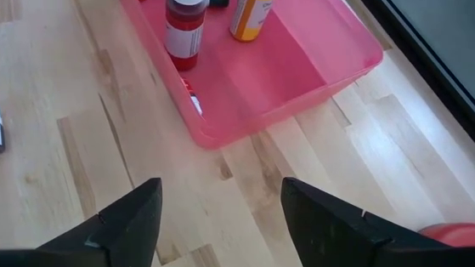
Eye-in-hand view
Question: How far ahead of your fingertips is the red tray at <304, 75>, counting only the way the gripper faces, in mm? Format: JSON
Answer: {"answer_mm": 221}

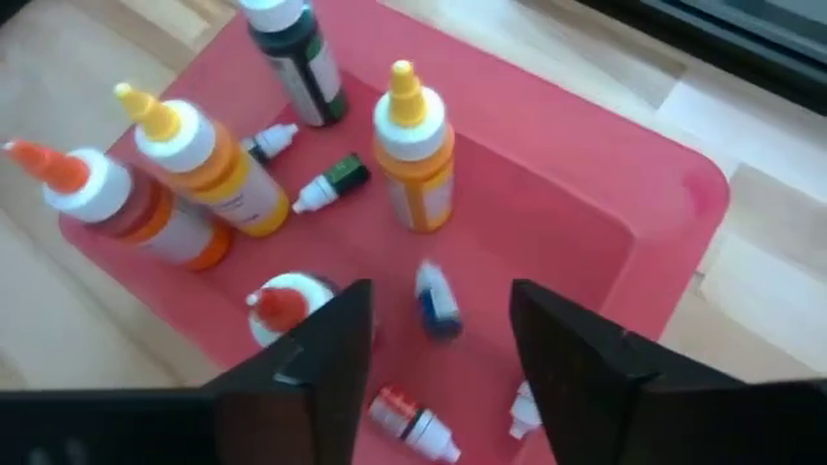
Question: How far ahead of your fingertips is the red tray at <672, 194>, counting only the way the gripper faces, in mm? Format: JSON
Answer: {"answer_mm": 105}

